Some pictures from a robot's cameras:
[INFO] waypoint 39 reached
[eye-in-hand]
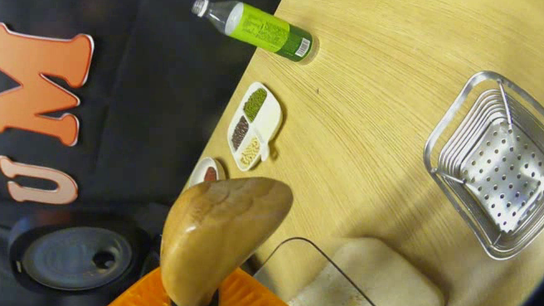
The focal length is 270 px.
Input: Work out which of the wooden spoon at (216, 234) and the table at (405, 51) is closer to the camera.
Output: The wooden spoon
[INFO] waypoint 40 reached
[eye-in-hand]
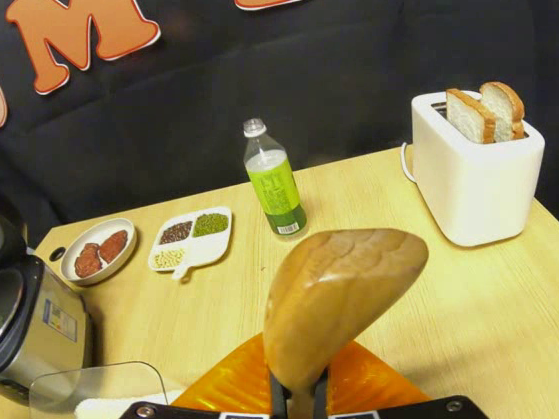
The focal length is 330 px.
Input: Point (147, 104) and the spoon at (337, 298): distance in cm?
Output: 64.9 centimeters
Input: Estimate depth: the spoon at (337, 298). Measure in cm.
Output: 7.8 centimeters
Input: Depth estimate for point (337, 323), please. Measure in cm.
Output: 8.1 centimeters
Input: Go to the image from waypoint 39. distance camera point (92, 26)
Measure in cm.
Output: 41.8 centimeters
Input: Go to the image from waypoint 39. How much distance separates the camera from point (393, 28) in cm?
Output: 27.7 centimeters
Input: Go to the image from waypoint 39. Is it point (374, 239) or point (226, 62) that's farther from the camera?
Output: Point (226, 62)
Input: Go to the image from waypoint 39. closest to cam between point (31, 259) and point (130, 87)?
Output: Point (31, 259)
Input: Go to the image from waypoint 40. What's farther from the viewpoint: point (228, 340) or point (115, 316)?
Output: Point (115, 316)
